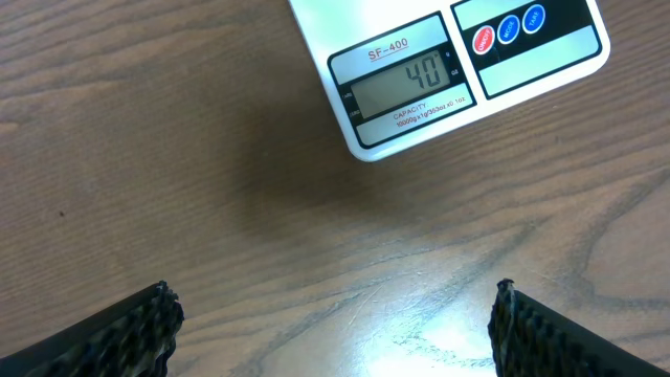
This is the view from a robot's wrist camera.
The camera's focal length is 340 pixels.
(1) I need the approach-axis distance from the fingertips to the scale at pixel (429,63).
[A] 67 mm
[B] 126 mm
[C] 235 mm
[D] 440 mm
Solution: [B]
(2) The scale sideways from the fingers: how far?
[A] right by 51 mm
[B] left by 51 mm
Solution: [A]
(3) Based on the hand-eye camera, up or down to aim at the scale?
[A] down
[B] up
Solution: [B]
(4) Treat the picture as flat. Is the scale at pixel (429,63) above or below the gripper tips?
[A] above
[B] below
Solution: [A]
